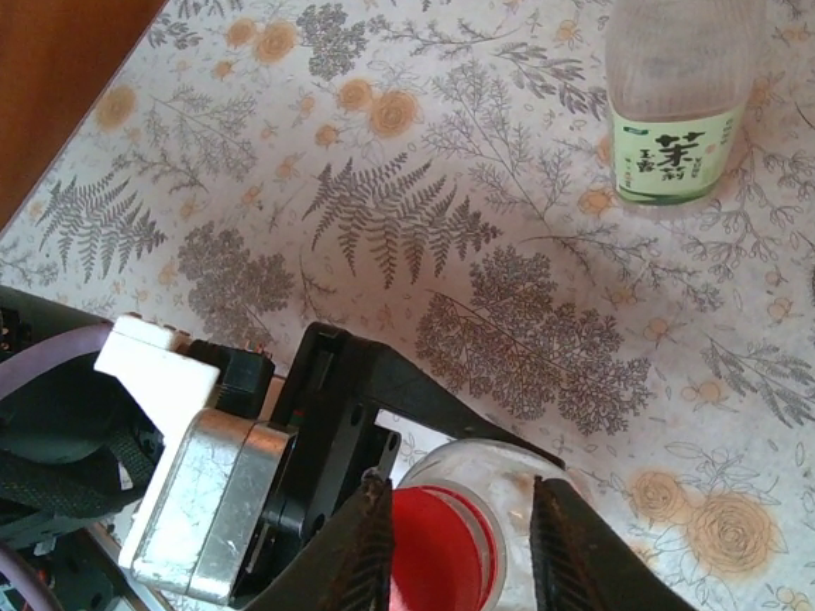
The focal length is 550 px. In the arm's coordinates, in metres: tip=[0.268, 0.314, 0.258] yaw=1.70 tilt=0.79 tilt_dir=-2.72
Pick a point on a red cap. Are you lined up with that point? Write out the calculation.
Red cap: at (443, 573)
Where the gripper would land, going straight down: (514, 499)
Error right in the image ≈ -0.007 m
Error up in the image ≈ -0.012 m
Image right, in the arm's axes = (cos(yaw), sin(yaw)) = (cos(1.70), sin(1.70)) = (-0.129, 0.992)
Image up, in the arm's axes = (-sin(yaw), cos(yaw)) = (-0.992, -0.129)
Move = error right × image right + error up × image up = -0.007 × (-0.129, 0.992) + (-0.012) × (-0.992, -0.129) = (0.013, -0.005) m
Goal = tip + move = (0.268, 0.314) + (0.013, -0.005) = (0.281, 0.309) m
Distance to move = √(0.013² + (-0.005)²) = 0.014 m
Lined up (within 0.02 m)? 0.014 < 0.02, so yes
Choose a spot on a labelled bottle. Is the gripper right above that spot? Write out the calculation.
Labelled bottle: at (684, 40)
Where the gripper would land, going straight down: (514, 499)
Error right in the image ≈ 0.065 m
Error up in the image ≈ 0.163 m
Image right, in the arm's axes = (cos(yaw), sin(yaw)) = (cos(1.70), sin(1.70)) = (-0.129, 0.992)
Image up, in the arm's axes = (-sin(yaw), cos(yaw)) = (-0.992, -0.129)
Move = error right × image right + error up × image up = 0.065 × (-0.129, 0.992) + 0.163 × (-0.992, -0.129) = (-0.170, 0.043) m
Goal = tip + move = (0.268, 0.314) + (-0.170, 0.043) = (0.098, 0.357) m
Distance to move = √((-0.170)² + 0.043²) = 0.175 m
Lined up (within 0.02 m)? 0.175 ≥ 0.02, so no
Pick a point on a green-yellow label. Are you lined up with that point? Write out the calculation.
Green-yellow label: at (666, 162)
Where the gripper would land, going straight down: (514, 499)
Error right in the image ≈ 0.061 m
Error up in the image ≈ 0.154 m
Image right, in the arm's axes = (cos(yaw), sin(yaw)) = (cos(1.70), sin(1.70)) = (-0.129, 0.992)
Image up, in the arm's axes = (-sin(yaw), cos(yaw)) = (-0.992, -0.129)
Move = error right × image right + error up × image up = 0.061 × (-0.129, 0.992) + 0.154 × (-0.992, -0.129) = (-0.161, 0.041) m
Goal = tip + move = (0.268, 0.314) + (-0.161, 0.041) = (0.107, 0.355) m
Distance to move = √((-0.161)² + 0.041²) = 0.166 m
Lined up (within 0.02 m)? 0.166 ≥ 0.02, so no
